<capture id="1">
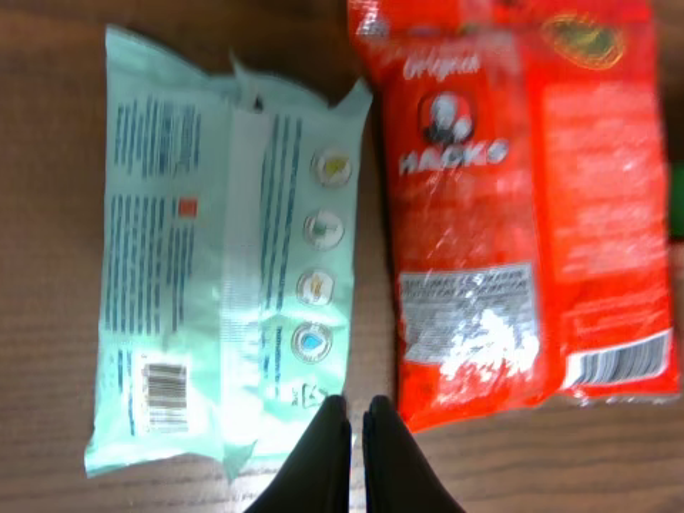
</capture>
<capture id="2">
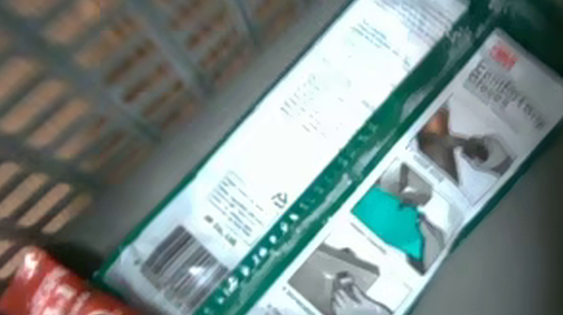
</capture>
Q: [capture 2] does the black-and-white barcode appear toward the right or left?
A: left
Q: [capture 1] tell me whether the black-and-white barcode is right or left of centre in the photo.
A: right
